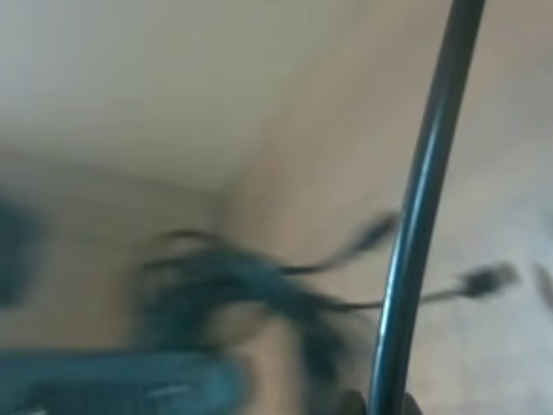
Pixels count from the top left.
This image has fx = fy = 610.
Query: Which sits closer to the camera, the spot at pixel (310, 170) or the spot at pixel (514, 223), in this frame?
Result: the spot at pixel (514, 223)
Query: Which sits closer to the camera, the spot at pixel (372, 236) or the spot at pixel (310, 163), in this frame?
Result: the spot at pixel (372, 236)
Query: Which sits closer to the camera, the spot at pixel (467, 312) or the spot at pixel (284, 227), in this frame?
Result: the spot at pixel (467, 312)
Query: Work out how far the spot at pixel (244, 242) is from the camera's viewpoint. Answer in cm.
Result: approx. 85.0 centimeters
